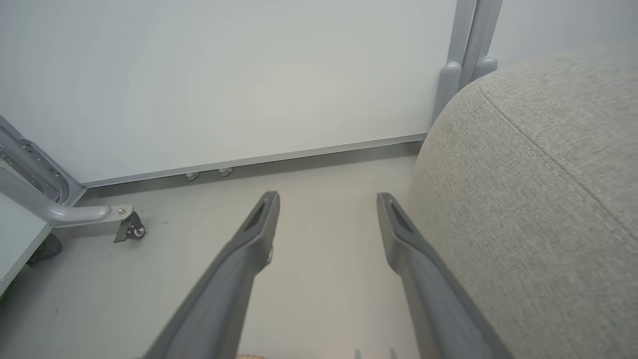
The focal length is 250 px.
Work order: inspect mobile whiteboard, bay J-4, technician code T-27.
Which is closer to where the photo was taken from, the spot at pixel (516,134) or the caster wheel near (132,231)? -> the spot at pixel (516,134)
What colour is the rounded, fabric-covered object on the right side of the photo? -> Light grey-beige
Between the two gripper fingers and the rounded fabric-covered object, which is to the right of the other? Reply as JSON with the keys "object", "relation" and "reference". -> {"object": "rounded fabric-covered object", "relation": "to the right of", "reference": "gripper fingers"}
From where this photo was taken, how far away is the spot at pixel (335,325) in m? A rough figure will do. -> 0.36 meters
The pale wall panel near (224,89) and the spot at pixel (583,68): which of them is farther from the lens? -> the pale wall panel near (224,89)
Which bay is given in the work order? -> The work order gives bay J-4.
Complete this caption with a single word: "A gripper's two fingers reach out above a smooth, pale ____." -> floor
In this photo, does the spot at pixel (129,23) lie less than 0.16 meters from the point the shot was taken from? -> nope
